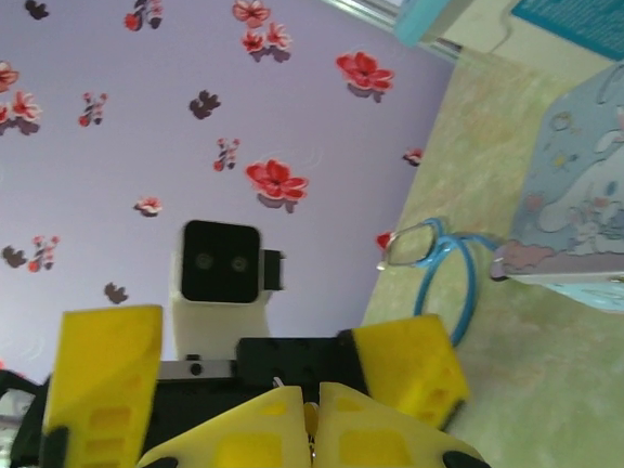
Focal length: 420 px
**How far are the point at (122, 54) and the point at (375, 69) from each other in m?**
Approximately 0.472 meters.

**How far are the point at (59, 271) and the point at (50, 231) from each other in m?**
Approximately 0.071 meters.

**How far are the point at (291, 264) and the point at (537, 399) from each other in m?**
Approximately 0.521 meters.

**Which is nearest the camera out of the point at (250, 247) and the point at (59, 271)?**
That would be the point at (250, 247).

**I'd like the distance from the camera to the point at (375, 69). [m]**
Somewhere near 0.831 meters.

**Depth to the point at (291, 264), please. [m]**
Depth: 0.777 meters.

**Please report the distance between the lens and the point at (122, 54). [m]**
Depth: 0.758 meters.

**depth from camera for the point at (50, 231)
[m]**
0.716 meters from the camera.

